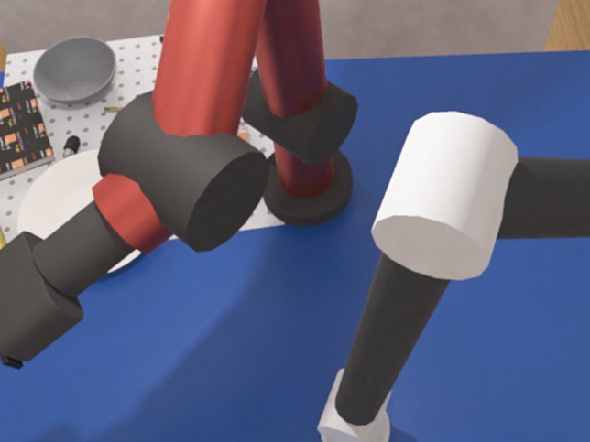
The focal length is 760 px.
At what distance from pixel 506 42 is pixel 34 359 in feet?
3.889

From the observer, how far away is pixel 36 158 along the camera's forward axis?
114.0 centimetres

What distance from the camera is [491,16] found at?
1586 millimetres

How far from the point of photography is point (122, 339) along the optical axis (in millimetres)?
1003

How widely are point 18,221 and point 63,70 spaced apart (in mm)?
291

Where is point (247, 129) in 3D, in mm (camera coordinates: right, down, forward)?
(-70, -136, 1128)

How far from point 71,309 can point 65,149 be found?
551 mm

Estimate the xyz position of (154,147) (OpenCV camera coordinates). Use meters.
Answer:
(-0.113, -0.059, 0.609)

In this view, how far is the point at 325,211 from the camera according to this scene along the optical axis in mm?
1040

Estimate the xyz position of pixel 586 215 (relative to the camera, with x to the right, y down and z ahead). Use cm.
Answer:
(16.5, -0.3, 43.1)

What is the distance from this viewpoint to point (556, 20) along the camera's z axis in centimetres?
211.0

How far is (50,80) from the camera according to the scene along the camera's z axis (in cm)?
121.5

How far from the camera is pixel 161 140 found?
0.609 metres

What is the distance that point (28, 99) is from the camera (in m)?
1.200

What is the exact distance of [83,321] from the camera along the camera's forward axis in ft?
3.346
